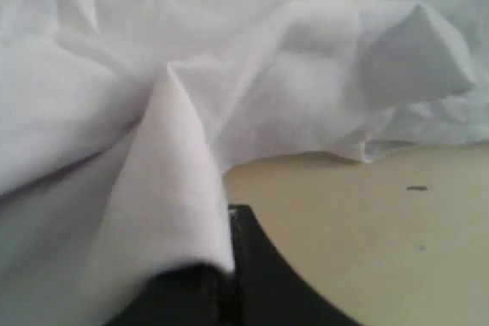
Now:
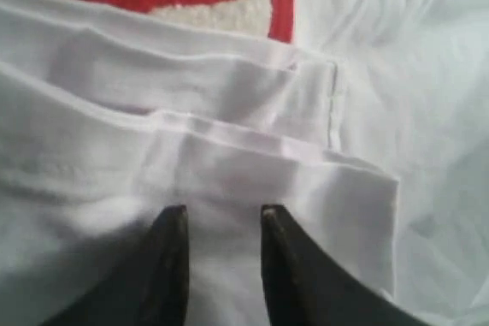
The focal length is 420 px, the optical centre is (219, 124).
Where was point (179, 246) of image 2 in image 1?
on the gripper
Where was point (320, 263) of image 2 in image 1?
on the gripper
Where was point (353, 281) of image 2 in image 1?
on the gripper
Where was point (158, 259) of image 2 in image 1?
on the gripper
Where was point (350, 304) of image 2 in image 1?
on the gripper
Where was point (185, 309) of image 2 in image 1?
on the gripper
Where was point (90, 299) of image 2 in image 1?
on the gripper
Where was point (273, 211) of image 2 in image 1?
on the gripper
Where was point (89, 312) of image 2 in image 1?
on the gripper
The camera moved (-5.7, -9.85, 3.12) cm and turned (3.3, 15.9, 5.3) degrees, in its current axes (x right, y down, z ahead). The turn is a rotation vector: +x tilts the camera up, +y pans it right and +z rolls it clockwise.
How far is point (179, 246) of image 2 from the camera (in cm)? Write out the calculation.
In image 1: it moves with the camera, so can't triangulate
Estimated depth ~ 9.9 cm
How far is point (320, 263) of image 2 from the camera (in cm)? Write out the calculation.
In image 1: it moves with the camera, so can't triangulate
Estimated depth ~ 8.4 cm
